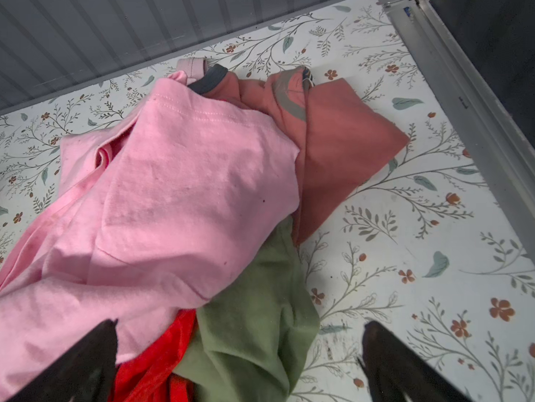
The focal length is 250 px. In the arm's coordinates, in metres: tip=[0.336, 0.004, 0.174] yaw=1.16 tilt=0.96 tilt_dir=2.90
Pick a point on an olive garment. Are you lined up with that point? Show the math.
Olive garment: pixel (252, 322)
Where the gripper would land if lowered vertically: (268, 331)
Gap right in the picture ≈ -0.011 m
Gap up in the picture ≈ 0.005 m
Picture right, in the arm's axes = (cos(yaw), sin(yaw)) = (cos(1.16), sin(1.16)) = (0.399, 0.917)
Picture up, in the arm's axes = (-sin(yaw), cos(yaw)) = (-0.917, 0.399)
Move = gap right × picture right + gap up × picture up = -0.011 × (0.399, 0.917) + 0.005 × (-0.917, 0.399) = (-0.009, -0.008) m
Target = tip + move = (0.336, 0.004) + (-0.009, -0.008) = (0.327, -0.004) m
Distance to move = √((-0.009)² + (-0.008)²) = 0.012 m
Lined up (within 0.02 m)? 0.012 < 0.02, so yes
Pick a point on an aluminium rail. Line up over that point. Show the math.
Aluminium rail: pixel (511, 161)
Where the gripper would land if lowered vertically: (268, 331)
Gap right in the picture ≈ 0.259 m
Gap up in the picture ≈ 0.147 m
Picture right, in the arm's axes = (cos(yaw), sin(yaw)) = (cos(1.16), sin(1.16)) = (0.399, 0.917)
Picture up, in the arm's axes = (-sin(yaw), cos(yaw)) = (-0.917, 0.399)
Move = gap right × picture right + gap up × picture up = 0.259 × (0.399, 0.917) + 0.147 × (-0.917, 0.399) = (-0.031, 0.296) m
Target = tip + move = (0.336, 0.004) + (-0.031, 0.296) = (0.305, 0.300) m
Distance to move = √((-0.031)² + 0.296²) = 0.298 m
Already lined up (within 0.02 m)? 0.298 ≥ 0.02, so no
